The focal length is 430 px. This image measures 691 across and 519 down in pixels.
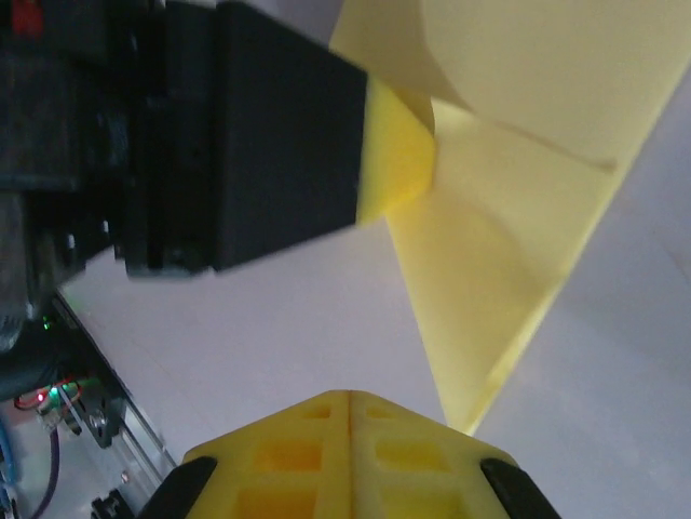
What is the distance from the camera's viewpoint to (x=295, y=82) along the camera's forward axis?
0.306 ft

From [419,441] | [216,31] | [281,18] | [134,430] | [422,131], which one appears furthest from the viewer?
[134,430]

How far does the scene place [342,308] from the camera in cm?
16.6

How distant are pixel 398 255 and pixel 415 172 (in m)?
0.034

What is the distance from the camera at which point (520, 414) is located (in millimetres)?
128

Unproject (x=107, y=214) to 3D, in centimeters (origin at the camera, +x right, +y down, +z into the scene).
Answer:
(-5.5, -1.1, 9.9)

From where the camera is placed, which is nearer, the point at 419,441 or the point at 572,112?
the point at 419,441

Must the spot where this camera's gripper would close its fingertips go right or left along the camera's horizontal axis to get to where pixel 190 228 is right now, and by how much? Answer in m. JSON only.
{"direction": "left", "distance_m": 0.038}

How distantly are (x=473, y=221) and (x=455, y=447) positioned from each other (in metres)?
0.075

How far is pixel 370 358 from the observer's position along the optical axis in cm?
16.1

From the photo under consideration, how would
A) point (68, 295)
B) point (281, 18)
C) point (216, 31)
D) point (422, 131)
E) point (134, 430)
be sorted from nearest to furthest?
1. point (216, 31)
2. point (422, 131)
3. point (281, 18)
4. point (134, 430)
5. point (68, 295)

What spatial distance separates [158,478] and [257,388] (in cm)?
16.9

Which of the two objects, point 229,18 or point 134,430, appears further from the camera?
point 134,430

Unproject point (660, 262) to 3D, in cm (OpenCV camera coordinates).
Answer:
(7.5, 0.1, 10.0)

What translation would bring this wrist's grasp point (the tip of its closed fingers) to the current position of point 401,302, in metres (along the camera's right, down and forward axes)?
(0.019, -0.019, 0.054)

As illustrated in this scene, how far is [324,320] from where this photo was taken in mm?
173

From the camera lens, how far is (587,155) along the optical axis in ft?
0.345

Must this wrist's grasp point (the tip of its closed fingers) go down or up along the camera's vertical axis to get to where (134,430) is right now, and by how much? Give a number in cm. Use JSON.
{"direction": "down", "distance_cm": 9.7}

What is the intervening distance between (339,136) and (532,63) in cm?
5.6

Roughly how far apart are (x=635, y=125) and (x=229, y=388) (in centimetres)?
20.9

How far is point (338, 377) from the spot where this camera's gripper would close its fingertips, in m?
0.081

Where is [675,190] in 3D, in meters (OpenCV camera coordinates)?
(0.076, -0.016, 0.096)

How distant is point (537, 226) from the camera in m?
0.115

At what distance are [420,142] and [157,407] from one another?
262 millimetres

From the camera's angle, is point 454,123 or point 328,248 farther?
point 328,248

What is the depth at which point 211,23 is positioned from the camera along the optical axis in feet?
0.301

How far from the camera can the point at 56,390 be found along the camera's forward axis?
36.3 centimetres
